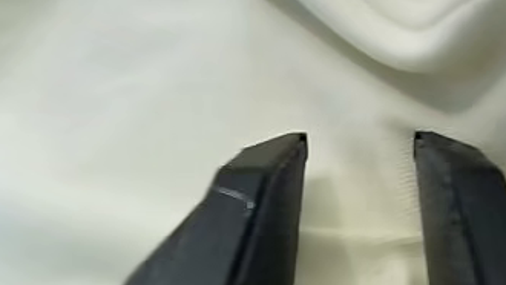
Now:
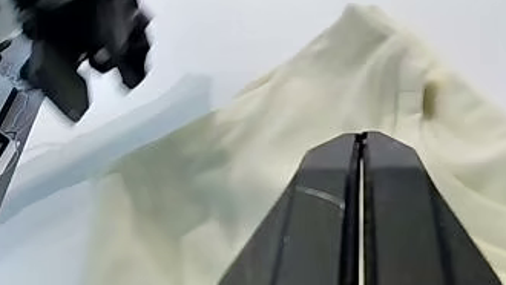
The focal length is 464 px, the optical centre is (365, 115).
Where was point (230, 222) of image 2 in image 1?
out of view
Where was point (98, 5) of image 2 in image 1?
out of view
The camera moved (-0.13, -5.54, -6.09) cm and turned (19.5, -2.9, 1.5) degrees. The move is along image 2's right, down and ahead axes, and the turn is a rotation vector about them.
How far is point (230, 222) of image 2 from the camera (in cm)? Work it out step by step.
Same point in image 1: out of view, so can't triangulate
Estimated depth: about 24.0 cm
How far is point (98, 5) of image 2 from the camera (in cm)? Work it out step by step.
Same point in image 1: out of view, so can't triangulate
Estimated depth: about 27.3 cm
